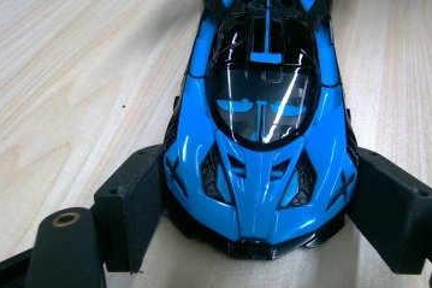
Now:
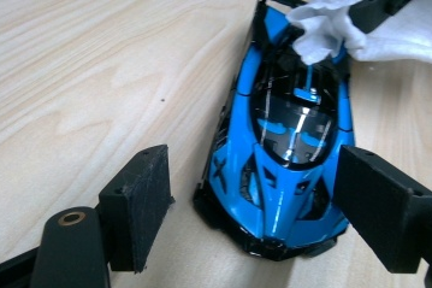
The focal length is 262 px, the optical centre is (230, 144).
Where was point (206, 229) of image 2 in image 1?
[183, 242]
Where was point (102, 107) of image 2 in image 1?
[61, 130]
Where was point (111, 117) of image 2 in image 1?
[70, 138]
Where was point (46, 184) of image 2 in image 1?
[9, 226]
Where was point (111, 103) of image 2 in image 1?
[69, 122]
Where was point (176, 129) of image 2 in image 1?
[141, 135]
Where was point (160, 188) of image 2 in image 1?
on the gripper
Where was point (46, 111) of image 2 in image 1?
[4, 147]
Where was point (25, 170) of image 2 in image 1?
out of view
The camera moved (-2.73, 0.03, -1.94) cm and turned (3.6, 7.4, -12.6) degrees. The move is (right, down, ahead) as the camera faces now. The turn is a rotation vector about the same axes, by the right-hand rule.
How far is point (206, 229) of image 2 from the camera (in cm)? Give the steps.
In image 1: (183, 242)
Lens distortion: small
Corrected for the turn = (183, 242) rotated by (-3.6, -7.4, 12.6) degrees = (122, 248)
Parallax in x = 122 - 206 = -84 px
Pixels from centre = 122 - 230 = -108 px
Depth = (focal length * move right - pixels from centre * move ahead) / parallax = (262 * (-2.73) - (-108) * (-1.94)) / (-84) = (-715.26 - 209.52) / (-84) = -924.78 / (-84) = 11.0 cm
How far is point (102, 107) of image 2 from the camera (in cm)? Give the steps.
In image 1: (61, 130)
Lens distortion: small
Corrected for the turn = (61, 130) rotated by (-3.6, -7.4, 12.6) degrees = (16, 102)
Parallax in x = 16 - 102 = -86 px
Pixels from centre = 16 - 230 = -214 px
Depth = (focal length * move right - pixels from centre * move ahead) / parallax = (262 * (-2.73) - (-214) * (-1.94)) / (-86) = (-715.26 - 415.16) / (-86) = -1130.42 / (-86) = 13.1 cm
